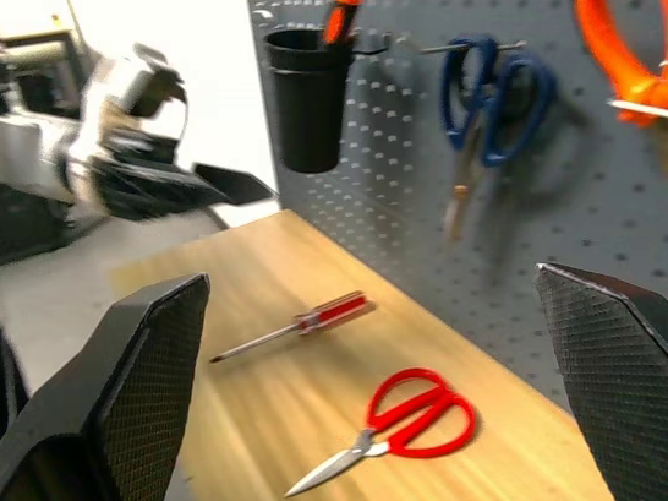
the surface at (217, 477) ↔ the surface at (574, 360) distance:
35.8 centimetres
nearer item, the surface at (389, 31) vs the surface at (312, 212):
the surface at (389, 31)
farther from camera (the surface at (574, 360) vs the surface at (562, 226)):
the surface at (562, 226)
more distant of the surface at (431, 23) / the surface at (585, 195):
the surface at (431, 23)
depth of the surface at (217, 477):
37.8 centimetres
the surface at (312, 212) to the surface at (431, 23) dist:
37.8 centimetres
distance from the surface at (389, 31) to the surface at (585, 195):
22.3 centimetres
